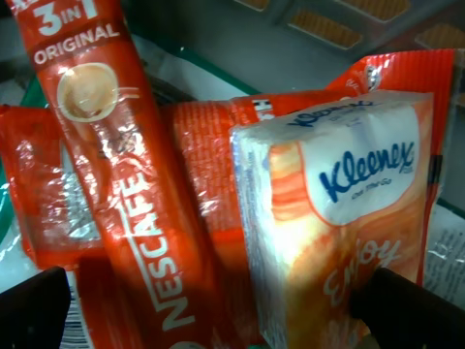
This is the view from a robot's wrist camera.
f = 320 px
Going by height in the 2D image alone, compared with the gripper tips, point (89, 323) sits lower.
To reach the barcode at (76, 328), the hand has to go left.
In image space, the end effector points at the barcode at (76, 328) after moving down.
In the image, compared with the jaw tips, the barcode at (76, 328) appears lower.
